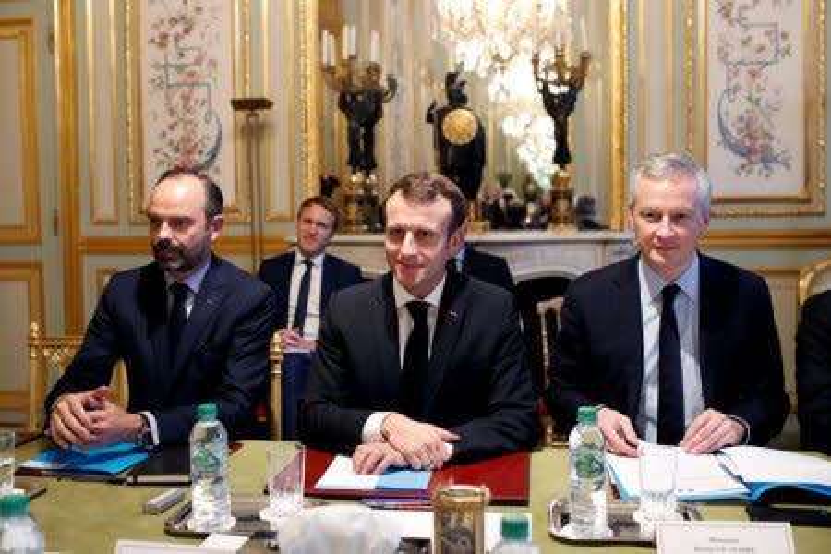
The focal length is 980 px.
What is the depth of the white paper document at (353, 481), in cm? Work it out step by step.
Edge pixels: (324, 472), (432, 474)
True size ≈ 19.7 cm
Size in pixels = √((432 - 324)² + (474 - 472)²) = 108 px
Distance from the camera = focal length · true size / size in pixels = 980 · 19.7 / 108 = 178.8 cm
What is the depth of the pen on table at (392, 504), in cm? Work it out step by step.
Edge pixels: (363, 504), (431, 504)
True size ≈ 11.5 cm
Size in pixels = 431 - 363 = 68 px
Distance from the camera = focal length · true size / size in pixels = 980 · 11.5 / 68 = 165.7 cm
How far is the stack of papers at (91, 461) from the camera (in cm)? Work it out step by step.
Edge pixels: (18, 465), (147, 457)
True size ≈ 25.9 cm
Size in pixels = √((147 - 18)² + (465 - 457)²) = 129 px
Distance from the camera = focal length · true size / size in pixels = 980 · 25.9 / 129 = 196.8 cm
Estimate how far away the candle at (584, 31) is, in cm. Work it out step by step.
Edge pixels: (581, 14), (585, 52)
True size ≈ 19.3 cm
Size in pixels = √((585 - 581)² + (52 - 14)²) = 38 px
Distance from the camera = focal length · true size / size in pixels = 980 · 19.3 / 38 = 497.7 cm
